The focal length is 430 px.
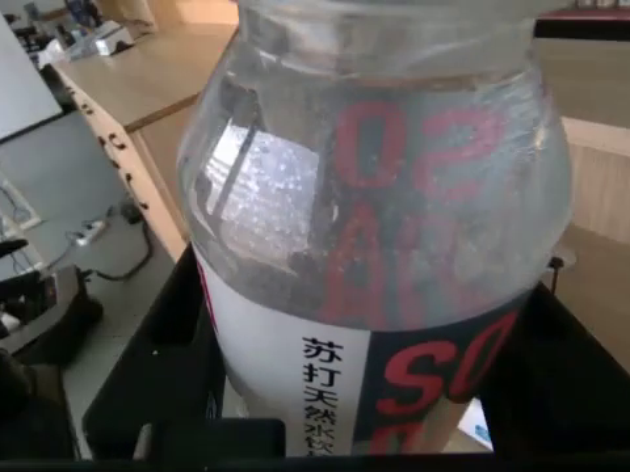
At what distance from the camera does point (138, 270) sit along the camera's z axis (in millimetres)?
2068

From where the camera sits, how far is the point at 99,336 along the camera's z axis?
1725mm

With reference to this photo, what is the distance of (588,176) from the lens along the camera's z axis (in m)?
0.604

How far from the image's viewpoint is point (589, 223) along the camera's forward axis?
2.095ft

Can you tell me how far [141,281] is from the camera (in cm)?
200.4

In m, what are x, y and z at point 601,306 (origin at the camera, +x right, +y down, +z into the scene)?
(0.374, 0.092, 0.567)

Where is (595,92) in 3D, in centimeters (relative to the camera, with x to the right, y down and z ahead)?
(30.4, -15.7, 47.1)

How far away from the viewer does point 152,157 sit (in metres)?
0.839

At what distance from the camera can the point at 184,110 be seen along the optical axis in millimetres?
824

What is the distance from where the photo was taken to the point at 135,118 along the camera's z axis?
32.17 inches

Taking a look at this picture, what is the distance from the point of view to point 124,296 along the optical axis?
6.394 ft

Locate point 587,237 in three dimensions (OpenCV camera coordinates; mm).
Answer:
(409, 3, 653)

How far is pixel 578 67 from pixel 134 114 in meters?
0.743
